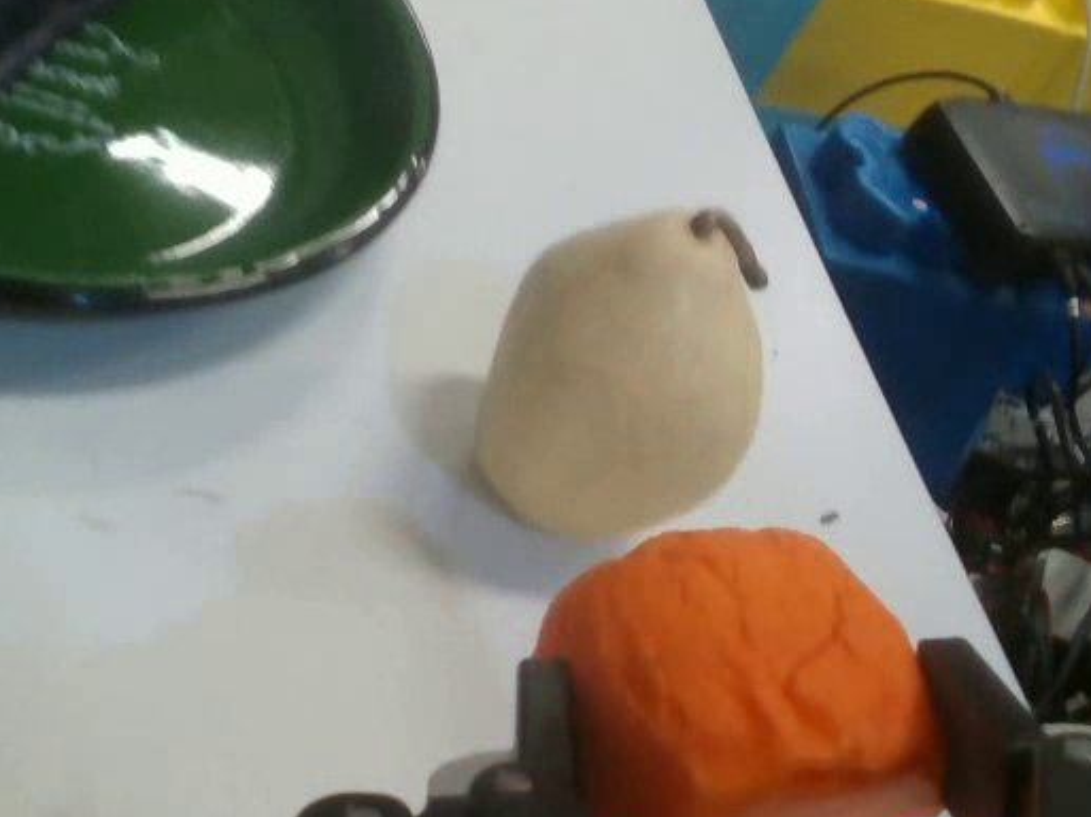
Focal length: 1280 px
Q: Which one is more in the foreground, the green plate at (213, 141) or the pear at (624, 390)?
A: the pear
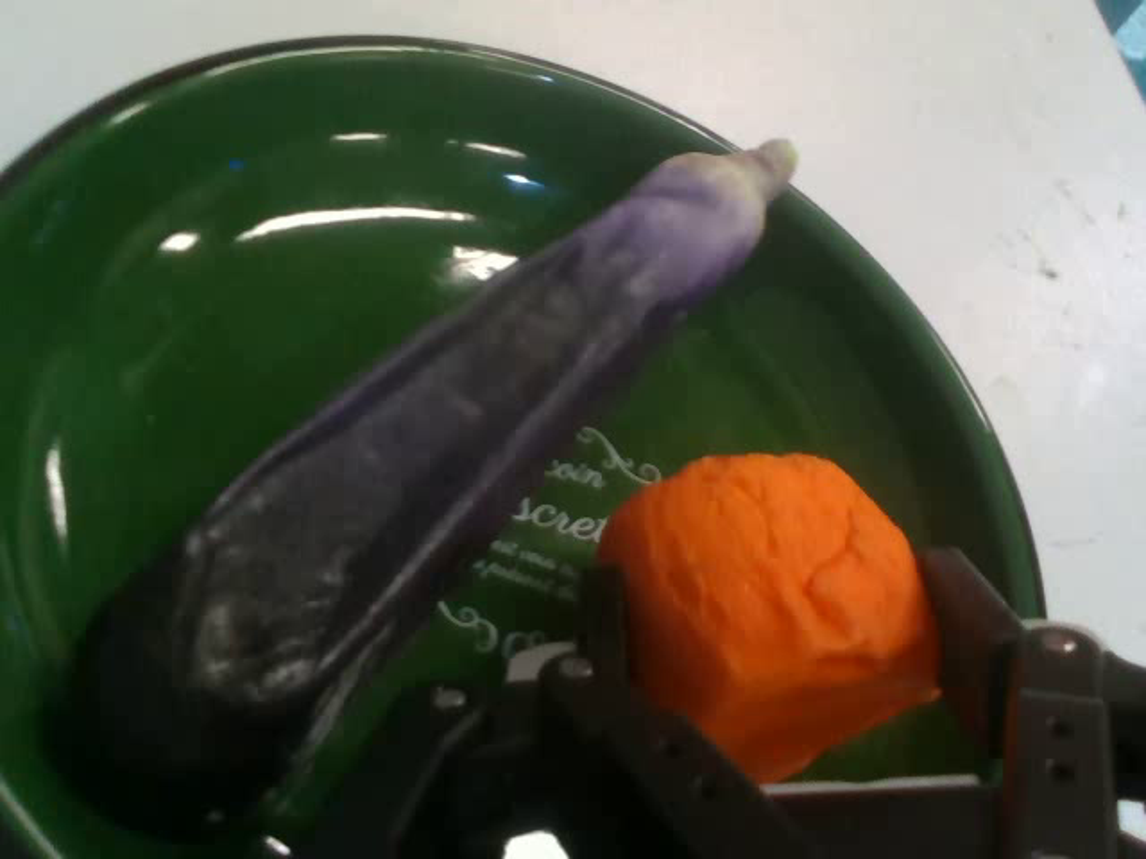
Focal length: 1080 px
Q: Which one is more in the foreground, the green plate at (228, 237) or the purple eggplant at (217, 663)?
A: the purple eggplant
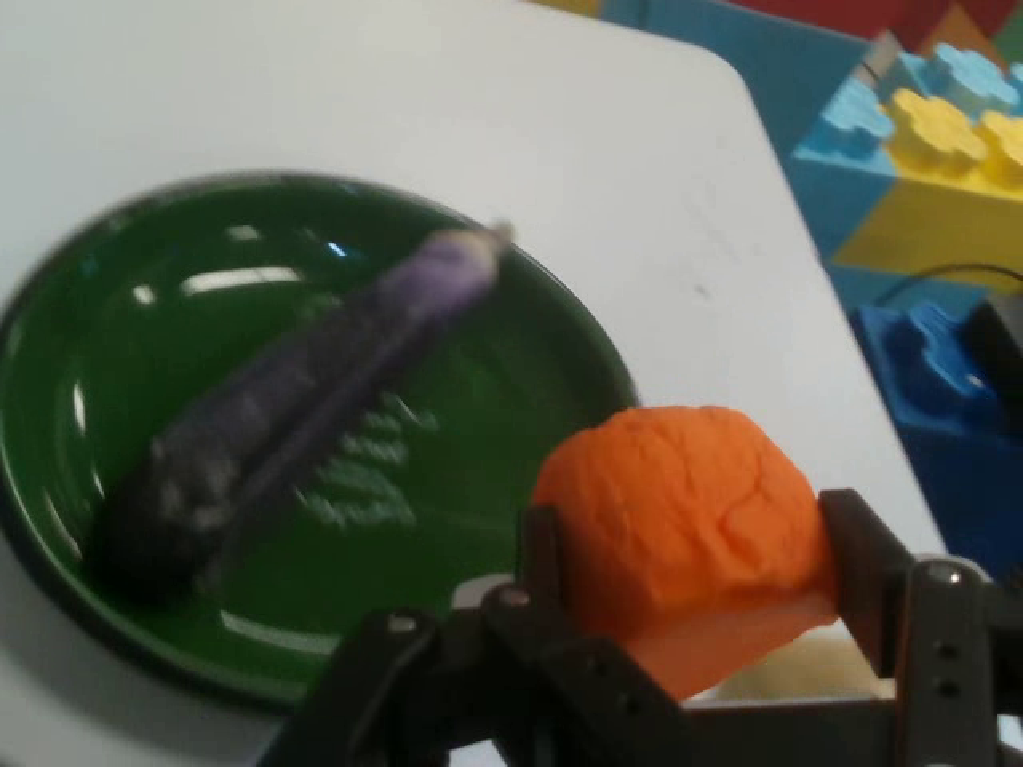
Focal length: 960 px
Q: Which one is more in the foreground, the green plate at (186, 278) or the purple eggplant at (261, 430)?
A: the purple eggplant
